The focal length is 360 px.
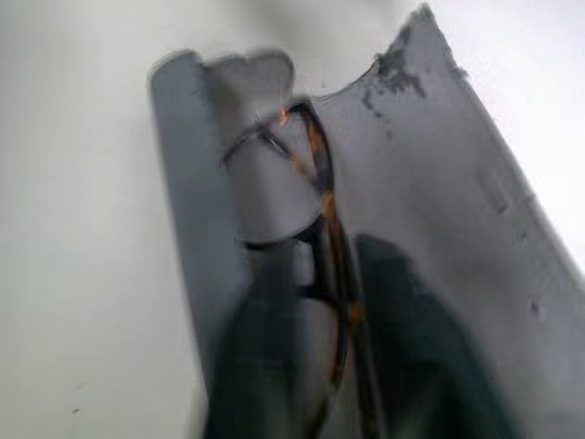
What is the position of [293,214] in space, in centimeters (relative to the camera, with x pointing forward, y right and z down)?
(12.9, 0.1, -0.2)

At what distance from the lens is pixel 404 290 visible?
0.230ft

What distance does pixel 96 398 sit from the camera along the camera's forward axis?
10.4 centimetres

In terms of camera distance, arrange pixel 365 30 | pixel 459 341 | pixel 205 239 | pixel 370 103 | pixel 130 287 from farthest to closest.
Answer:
pixel 365 30 → pixel 370 103 → pixel 130 287 → pixel 205 239 → pixel 459 341

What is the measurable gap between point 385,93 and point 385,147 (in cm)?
2.6

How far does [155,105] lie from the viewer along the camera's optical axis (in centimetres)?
11.4

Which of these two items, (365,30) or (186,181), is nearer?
(186,181)

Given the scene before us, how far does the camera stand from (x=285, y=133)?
5.51 inches

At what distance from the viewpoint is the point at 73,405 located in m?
0.103

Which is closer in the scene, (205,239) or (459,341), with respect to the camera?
(459,341)

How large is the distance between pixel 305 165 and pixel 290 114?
0.023 metres

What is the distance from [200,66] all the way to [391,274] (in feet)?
0.291

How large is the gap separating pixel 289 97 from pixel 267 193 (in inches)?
1.75

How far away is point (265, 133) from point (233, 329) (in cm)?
8.9

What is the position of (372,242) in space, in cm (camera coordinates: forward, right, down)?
(8.4, 1.9, 0.5)

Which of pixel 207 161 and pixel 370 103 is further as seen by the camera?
pixel 370 103

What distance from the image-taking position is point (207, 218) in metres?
0.093

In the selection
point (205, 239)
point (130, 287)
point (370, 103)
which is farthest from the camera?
point (370, 103)

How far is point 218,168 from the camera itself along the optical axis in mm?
98

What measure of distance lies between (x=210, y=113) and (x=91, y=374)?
85mm

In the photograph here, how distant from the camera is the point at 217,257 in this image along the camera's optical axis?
8.7 cm

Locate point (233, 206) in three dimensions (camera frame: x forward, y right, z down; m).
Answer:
(0.094, -0.015, -0.004)

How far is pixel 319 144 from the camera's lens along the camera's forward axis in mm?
140
